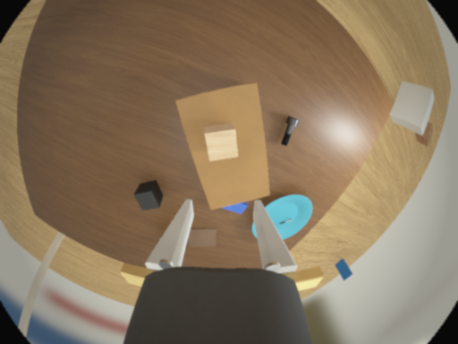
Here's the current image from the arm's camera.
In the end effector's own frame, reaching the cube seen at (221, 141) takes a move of 0.005 meters left, 0.016 meters up and 0.119 meters forward.
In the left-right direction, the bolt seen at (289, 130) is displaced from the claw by 0.130 meters right.
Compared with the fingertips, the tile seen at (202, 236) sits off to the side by 0.073 meters left.
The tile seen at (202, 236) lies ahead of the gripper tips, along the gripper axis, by 0.256 meters.
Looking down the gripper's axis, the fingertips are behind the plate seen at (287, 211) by 0.281 meters.
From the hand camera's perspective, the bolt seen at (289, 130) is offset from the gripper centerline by 0.017 meters up.
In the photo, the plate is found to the right of the gripper.
